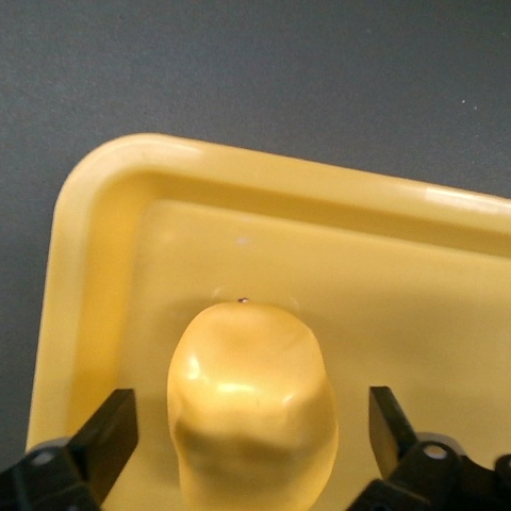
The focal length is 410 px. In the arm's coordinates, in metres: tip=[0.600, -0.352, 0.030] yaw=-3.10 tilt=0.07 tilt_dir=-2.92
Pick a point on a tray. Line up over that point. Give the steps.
Tray: at (256, 171)
Where the gripper would land: (254, 416)
Error right in the image ≈ 0.003 m
Error up in the image ≈ 0.098 m
Image right, in the arm's axes = (cos(yaw), sin(yaw)) = (cos(-3.10), sin(-3.10)) = (-0.999, -0.042)
Image up, in the arm's axes = (-sin(yaw), cos(yaw)) = (0.042, -0.999)
Move = error right × image right + error up × image up = 0.003 × (-0.999, -0.042) + 0.098 × (0.042, -0.999) = (0.001, -0.098) m
Goal = tip + move = (0.600, -0.352) + (0.001, -0.098) = (0.601, -0.450) m
Distance to move = √(0.001² + (-0.098)²) = 0.098 m
Lined up to begin with (within 0.02 m)? 0.098 ≥ 0.02, so no
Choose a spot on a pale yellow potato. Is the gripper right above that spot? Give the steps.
Pale yellow potato: at (252, 409)
Where the gripper would land: (254, 416)
Error right in the image ≈ -0.001 m
Error up in the image ≈ 0.010 m
Image right, in the arm's axes = (cos(yaw), sin(yaw)) = (cos(-3.10), sin(-3.10)) = (-0.999, -0.042)
Image up, in the arm's axes = (-sin(yaw), cos(yaw)) = (0.042, -0.999)
Move = error right × image right + error up × image up = -0.001 × (-0.999, -0.042) + 0.010 × (0.042, -0.999) = (0.001, -0.010) m
Goal = tip + move = (0.600, -0.352) + (0.001, -0.010) = (0.601, -0.362) m
Distance to move = √(0.001² + (-0.010)²) = 0.010 m
Lined up (within 0.02 m)? 0.010 < 0.02, so yes
